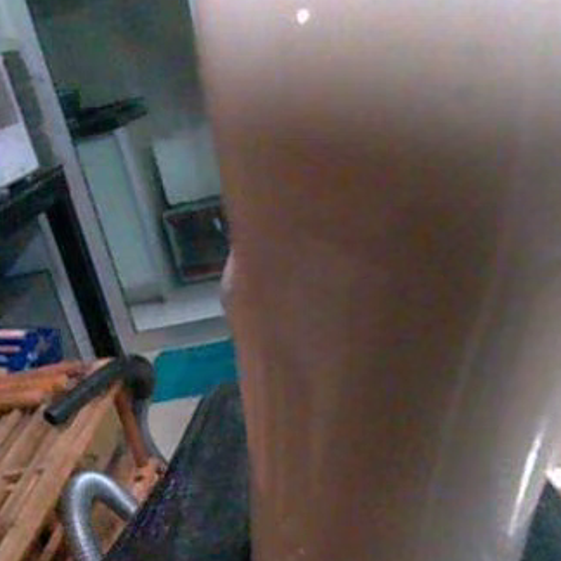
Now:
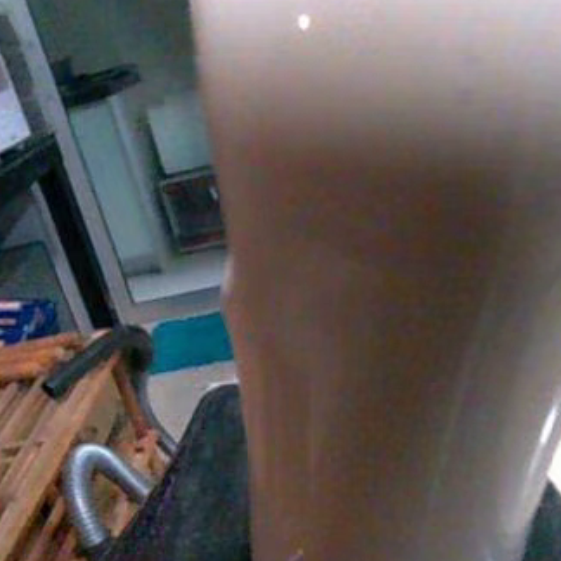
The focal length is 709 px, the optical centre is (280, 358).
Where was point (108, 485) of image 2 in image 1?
[107, 513]
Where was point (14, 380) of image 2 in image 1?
[17, 407]
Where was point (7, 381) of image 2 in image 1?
[10, 408]
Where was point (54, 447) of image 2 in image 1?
[55, 475]
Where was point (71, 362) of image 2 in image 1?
[74, 390]
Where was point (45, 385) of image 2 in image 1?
[47, 412]
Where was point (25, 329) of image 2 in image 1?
[28, 357]
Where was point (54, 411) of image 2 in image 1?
[55, 438]
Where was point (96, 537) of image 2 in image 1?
out of view
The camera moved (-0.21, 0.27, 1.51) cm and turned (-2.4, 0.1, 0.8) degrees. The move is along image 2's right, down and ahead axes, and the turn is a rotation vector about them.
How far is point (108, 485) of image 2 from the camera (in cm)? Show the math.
Match in image 1: (107, 513)
Lens distortion: small
Without the rotation = (107, 513) rotated by (2.4, -0.1, -0.8) degrees = (109, 485)
Shift in x = 109 − 108 = 1 px, too small to triangulate
Estimated depth ≈ 95.7 cm
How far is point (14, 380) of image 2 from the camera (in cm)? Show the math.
Match in image 1: (17, 407)
Lens distortion: small
Without the rotation = (17, 407) rotated by (2.4, -0.1, -0.8) degrees = (17, 381)
Shift in x = 17 − 14 = 3 px, too small to triangulate
Estimated depth ≈ 96.4 cm
